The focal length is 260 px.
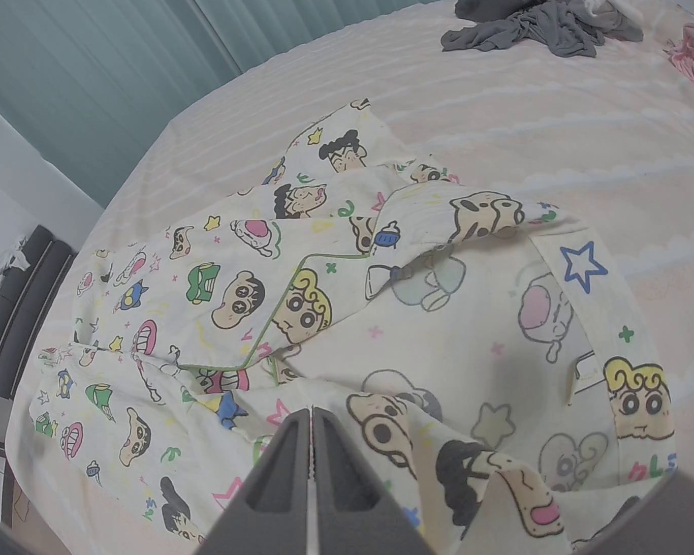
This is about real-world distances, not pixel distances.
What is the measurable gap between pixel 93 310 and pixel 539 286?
0.483 metres

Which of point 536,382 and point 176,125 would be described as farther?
point 176,125

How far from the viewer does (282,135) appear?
35.3cm

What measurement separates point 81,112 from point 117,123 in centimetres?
29.2

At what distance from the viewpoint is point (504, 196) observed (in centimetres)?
13.7

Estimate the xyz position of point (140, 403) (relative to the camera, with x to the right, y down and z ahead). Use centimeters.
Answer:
(-15.5, 10.0, 15.2)

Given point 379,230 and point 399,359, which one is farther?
point 379,230

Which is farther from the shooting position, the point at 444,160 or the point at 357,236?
the point at 444,160

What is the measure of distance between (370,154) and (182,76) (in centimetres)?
158.9

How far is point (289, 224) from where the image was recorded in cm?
21.1

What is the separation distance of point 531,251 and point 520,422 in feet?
0.314

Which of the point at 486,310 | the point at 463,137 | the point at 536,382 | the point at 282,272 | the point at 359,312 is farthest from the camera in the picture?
the point at 463,137

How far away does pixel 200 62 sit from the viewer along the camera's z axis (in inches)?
39.74

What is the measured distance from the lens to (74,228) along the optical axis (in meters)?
1.377

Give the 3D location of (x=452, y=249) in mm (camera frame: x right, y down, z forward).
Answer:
(63, -16, 154)

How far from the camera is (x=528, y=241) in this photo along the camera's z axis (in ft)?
0.482

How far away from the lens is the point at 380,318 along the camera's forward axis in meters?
0.161

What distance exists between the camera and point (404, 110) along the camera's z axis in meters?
0.281

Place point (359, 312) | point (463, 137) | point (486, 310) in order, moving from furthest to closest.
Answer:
point (463, 137)
point (359, 312)
point (486, 310)

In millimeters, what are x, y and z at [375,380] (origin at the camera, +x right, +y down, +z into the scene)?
(17, 57, 143)

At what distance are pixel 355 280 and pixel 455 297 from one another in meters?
0.062

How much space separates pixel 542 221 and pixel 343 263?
0.122m

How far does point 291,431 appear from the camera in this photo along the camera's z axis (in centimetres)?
7.3
